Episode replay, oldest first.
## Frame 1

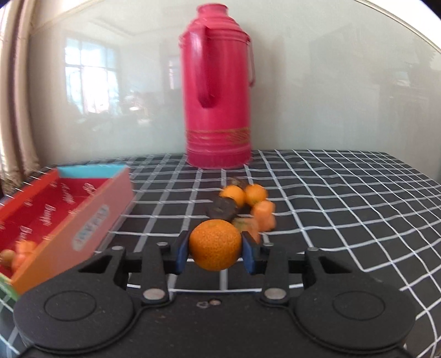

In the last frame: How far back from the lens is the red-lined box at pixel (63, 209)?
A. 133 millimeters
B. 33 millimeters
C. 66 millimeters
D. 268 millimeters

D

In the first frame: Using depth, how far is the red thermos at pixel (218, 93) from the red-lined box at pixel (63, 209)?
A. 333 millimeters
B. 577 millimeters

A

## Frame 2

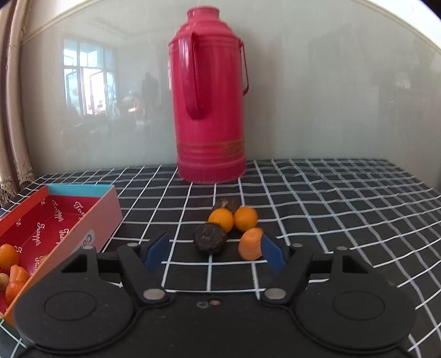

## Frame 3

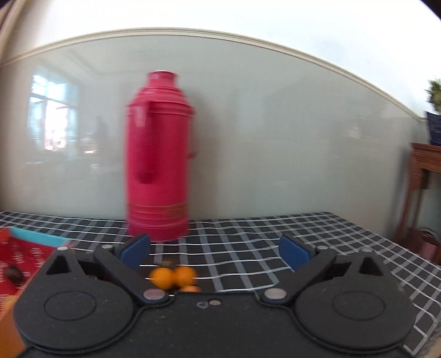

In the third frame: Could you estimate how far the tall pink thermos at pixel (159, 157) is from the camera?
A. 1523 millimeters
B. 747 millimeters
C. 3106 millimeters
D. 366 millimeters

D

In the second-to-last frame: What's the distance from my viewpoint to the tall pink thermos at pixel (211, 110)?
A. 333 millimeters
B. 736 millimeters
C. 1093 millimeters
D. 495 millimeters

A

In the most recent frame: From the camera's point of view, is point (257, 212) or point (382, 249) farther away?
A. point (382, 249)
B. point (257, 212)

B

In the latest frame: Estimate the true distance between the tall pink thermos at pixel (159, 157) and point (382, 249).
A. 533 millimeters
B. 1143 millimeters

A

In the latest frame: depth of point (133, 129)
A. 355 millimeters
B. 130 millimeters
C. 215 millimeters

A

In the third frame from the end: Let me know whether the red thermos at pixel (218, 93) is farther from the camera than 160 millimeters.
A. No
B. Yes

B

